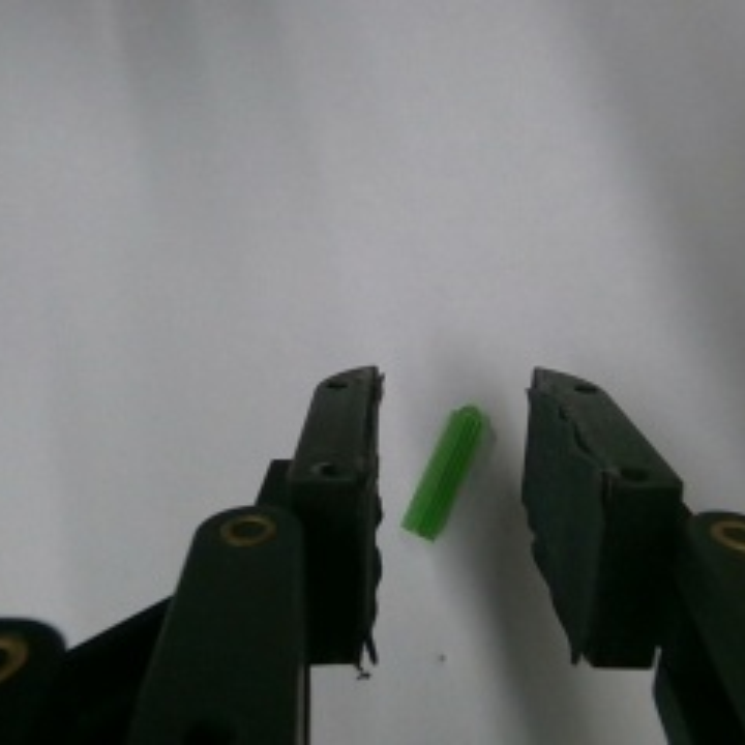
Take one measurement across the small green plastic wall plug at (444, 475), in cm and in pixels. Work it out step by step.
True span ≈ 2.5 cm
Edges: (418, 536), (474, 408)
Apparent span = √((474 - 418)² + (536 - 408)²) = 140 px
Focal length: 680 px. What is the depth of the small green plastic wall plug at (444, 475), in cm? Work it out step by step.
Depth = focal length · true span / apparent span = 680 · 2.5 / 140 = 12.1 cm
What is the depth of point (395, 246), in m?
0.14
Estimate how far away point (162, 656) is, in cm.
5.2
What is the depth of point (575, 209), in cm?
13.6
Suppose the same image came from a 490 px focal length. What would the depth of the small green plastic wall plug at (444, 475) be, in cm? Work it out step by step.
Depth = focal length · true span / apparent span = 490 · 2.5 / 140 = 8.8 cm
